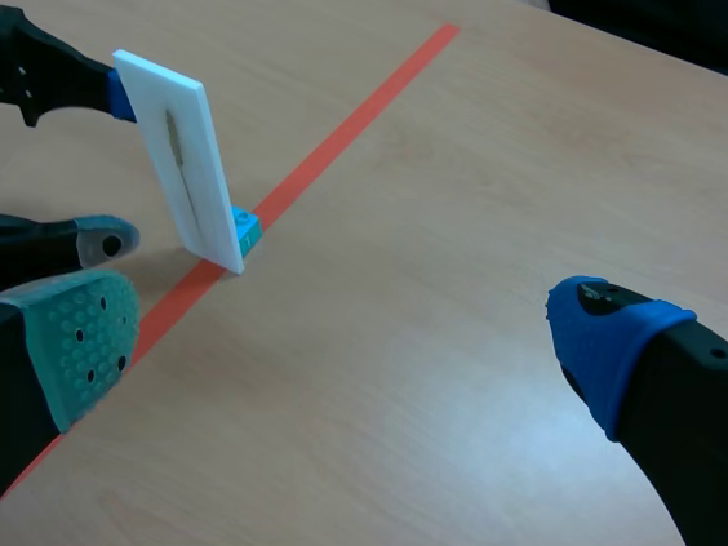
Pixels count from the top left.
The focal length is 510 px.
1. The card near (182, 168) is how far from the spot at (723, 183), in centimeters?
about 45.2 centimeters
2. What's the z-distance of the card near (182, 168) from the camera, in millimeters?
about 287 millimeters
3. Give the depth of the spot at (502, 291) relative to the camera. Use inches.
about 14.2 inches
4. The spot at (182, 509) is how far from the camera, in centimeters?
about 27.1 centimeters
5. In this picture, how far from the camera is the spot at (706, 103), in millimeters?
about 503 millimeters
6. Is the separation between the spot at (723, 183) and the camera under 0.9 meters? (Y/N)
Y
